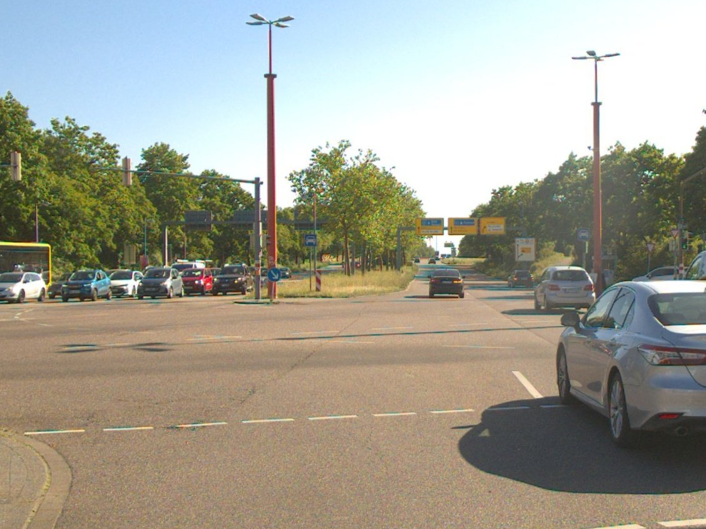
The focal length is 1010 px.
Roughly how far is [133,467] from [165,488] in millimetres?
999

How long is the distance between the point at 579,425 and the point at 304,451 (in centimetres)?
305

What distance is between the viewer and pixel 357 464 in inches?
324

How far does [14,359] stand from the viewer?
1735 centimetres

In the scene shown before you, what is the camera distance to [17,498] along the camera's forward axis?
709 cm

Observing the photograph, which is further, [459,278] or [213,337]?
[459,278]

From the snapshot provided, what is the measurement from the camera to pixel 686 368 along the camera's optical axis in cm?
780

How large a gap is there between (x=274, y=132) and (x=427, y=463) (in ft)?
134

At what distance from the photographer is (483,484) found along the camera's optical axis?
7.50m

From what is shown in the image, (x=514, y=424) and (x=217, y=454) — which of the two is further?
(x=514, y=424)

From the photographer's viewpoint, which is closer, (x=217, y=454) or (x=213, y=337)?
(x=217, y=454)

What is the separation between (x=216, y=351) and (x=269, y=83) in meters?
31.0

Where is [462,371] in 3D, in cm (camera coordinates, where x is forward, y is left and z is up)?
(1531, -168, -155)

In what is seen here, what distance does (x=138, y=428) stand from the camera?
1015 cm

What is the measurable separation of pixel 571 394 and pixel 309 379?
13.4 feet

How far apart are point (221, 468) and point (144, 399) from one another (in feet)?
14.4

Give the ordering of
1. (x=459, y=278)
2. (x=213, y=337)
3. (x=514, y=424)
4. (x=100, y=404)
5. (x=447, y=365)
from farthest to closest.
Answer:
(x=459, y=278) → (x=213, y=337) → (x=447, y=365) → (x=100, y=404) → (x=514, y=424)

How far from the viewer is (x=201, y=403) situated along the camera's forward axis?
11.9 meters

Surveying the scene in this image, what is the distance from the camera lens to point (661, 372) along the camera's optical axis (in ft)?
26.1

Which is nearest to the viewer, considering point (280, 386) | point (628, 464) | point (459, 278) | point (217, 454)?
point (628, 464)

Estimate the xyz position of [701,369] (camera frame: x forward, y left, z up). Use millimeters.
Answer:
(7705, -2717, -777)

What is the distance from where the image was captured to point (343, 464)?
8.21 meters

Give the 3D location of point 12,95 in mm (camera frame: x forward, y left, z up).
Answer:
(67978, 22222, 10587)
